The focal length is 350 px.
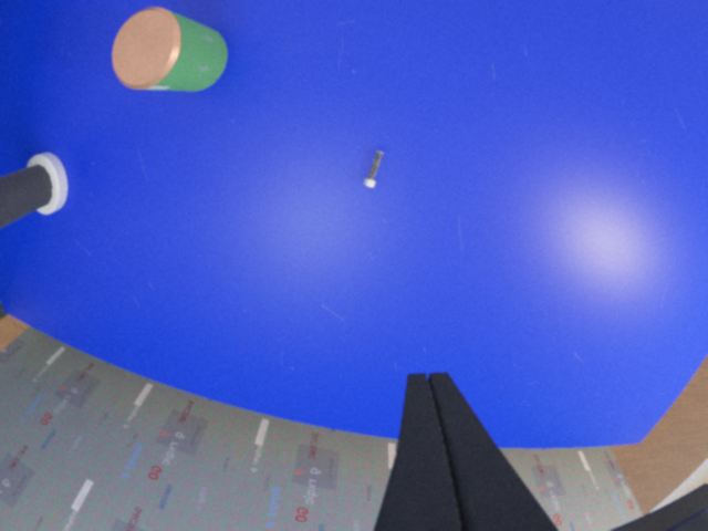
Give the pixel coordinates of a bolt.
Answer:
(374,169)

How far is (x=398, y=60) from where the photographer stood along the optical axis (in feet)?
1.013

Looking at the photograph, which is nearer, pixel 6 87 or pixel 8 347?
pixel 6 87

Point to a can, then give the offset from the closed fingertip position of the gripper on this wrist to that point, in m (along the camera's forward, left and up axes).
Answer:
(167, 52), offset (0.134, 0.165, 0.196)

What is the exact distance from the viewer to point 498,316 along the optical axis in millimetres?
429

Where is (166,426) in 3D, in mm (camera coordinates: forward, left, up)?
(535, 347, -298)

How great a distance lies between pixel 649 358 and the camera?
46.1 centimetres

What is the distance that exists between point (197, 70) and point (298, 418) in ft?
1.656

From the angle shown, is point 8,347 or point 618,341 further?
point 8,347

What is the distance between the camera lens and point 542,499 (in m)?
0.537

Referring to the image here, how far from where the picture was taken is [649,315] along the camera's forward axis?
1.386 ft

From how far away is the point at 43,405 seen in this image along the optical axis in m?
0.450

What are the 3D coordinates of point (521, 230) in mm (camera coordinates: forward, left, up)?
(378, -198, 41)

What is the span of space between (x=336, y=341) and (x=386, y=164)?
9.28 inches

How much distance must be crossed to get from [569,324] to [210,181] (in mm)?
510

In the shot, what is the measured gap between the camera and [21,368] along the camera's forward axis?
1.605 ft

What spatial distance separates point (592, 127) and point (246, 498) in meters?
0.717

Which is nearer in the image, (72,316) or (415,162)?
(415,162)

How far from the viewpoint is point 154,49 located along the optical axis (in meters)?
0.212
